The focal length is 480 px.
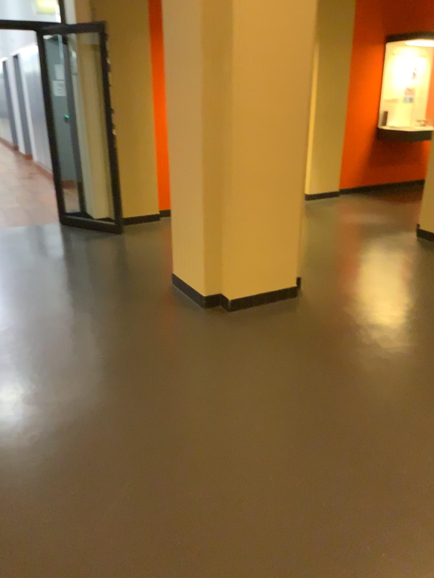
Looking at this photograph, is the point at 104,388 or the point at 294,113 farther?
the point at 294,113

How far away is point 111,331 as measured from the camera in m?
3.03

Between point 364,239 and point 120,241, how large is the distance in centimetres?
249

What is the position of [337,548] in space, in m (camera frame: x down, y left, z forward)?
(0.87, -0.40, 1.59)

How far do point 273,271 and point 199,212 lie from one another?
67cm

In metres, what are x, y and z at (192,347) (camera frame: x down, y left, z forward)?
(0.38, 0.14, 2.84)

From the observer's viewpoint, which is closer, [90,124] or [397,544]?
[397,544]

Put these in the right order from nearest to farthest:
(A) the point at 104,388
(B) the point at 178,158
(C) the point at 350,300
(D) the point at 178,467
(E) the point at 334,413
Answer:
(D) the point at 178,467, (E) the point at 334,413, (A) the point at 104,388, (B) the point at 178,158, (C) the point at 350,300

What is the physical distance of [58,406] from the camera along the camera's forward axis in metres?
2.31

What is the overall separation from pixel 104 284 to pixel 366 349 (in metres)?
2.03

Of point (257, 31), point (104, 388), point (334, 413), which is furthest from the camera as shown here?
point (257, 31)

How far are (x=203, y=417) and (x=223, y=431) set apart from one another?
13cm

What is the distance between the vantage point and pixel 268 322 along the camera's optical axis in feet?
10.3

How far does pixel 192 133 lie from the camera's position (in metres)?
3.04

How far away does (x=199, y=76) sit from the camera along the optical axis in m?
2.88

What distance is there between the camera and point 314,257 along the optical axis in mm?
4391

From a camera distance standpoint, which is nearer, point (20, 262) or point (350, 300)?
point (350, 300)

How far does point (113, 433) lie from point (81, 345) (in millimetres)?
867

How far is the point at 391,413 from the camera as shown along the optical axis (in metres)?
2.26

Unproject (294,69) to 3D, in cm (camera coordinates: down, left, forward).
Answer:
(-129, -47, 293)

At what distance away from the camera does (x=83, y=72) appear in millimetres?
4676

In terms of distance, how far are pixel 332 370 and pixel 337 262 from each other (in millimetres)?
1846

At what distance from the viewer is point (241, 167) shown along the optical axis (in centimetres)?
299
